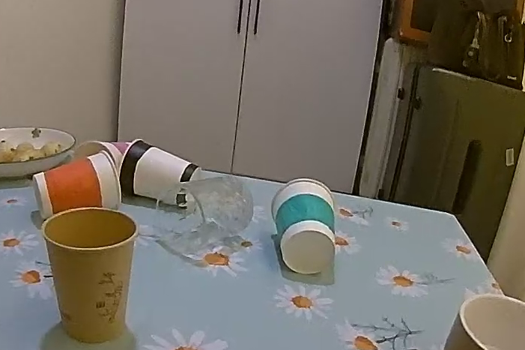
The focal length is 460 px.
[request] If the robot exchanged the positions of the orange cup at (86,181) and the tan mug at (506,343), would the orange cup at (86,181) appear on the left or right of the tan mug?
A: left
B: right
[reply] B
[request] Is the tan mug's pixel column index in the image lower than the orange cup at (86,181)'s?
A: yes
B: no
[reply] B
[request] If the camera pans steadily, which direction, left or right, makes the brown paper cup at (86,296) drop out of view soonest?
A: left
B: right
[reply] B
